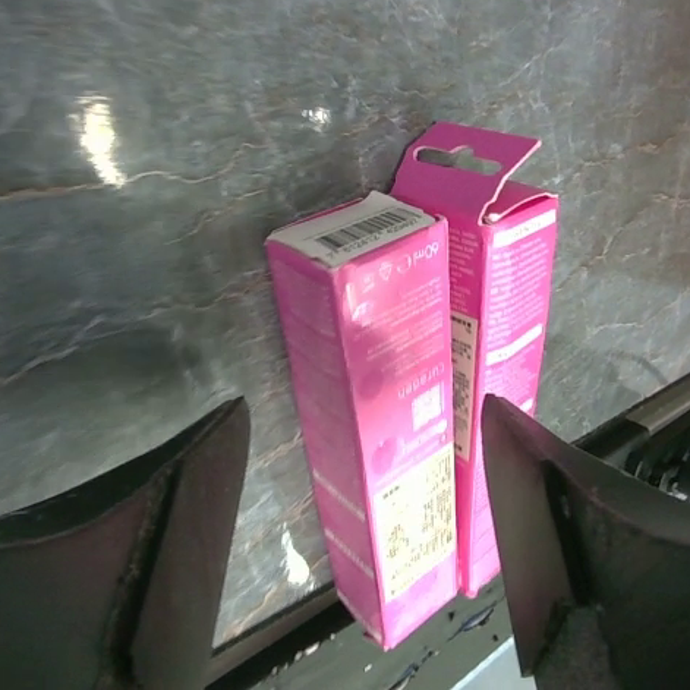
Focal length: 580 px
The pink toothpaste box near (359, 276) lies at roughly 13.2 cm from the camera.
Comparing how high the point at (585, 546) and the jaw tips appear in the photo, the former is lower.
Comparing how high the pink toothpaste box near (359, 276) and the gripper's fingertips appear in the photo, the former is higher.
